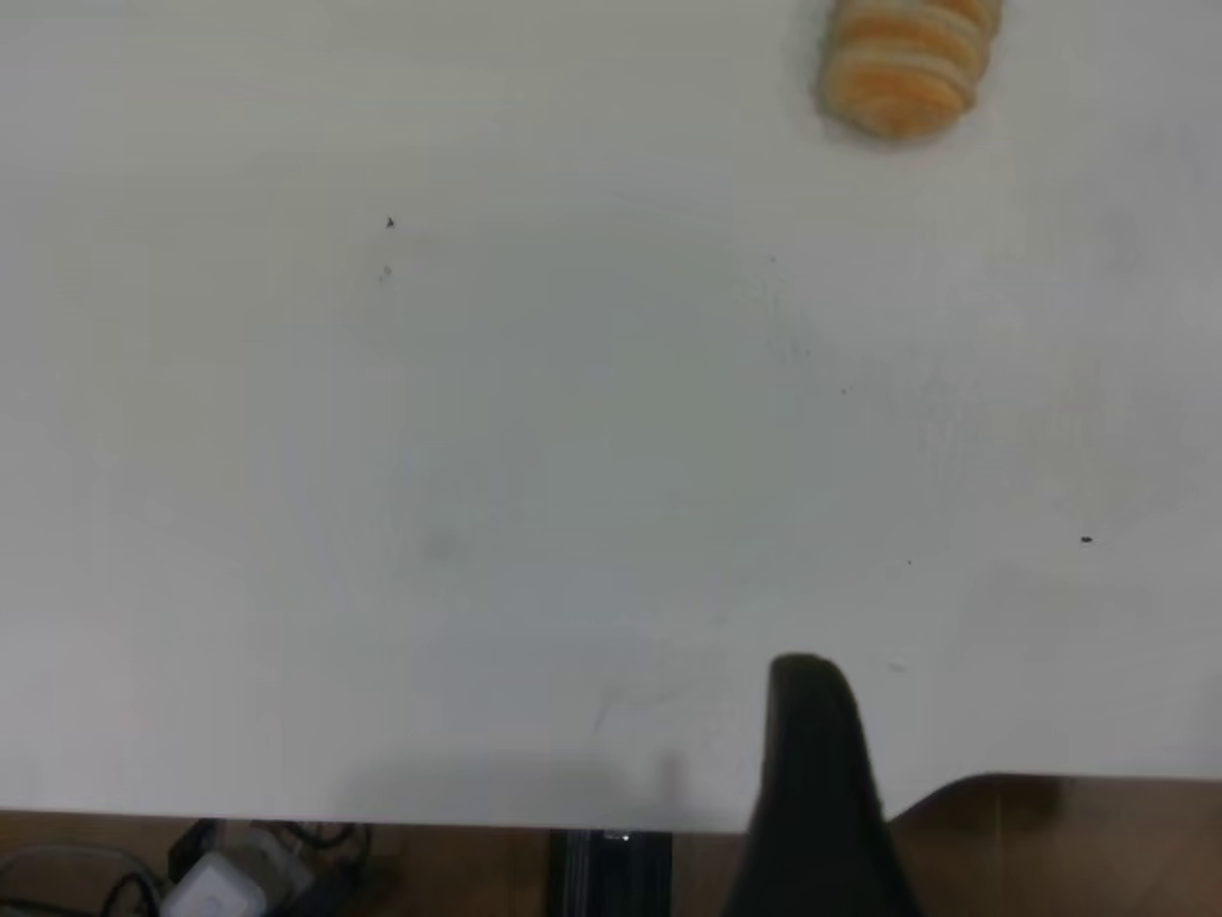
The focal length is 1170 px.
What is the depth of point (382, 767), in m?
0.423
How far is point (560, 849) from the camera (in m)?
1.152
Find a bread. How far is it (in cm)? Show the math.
Position in the image: (907, 60)
Edges: (818, 71), (986, 71)
Apparent span = 986 − 818 = 168 px
Physical span ≈ 6.6 cm
Distance from the camera = focal length × physical span / apparent span = 1170 × 6.6 / 168 = 46.0 cm
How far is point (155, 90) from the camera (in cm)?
48.3
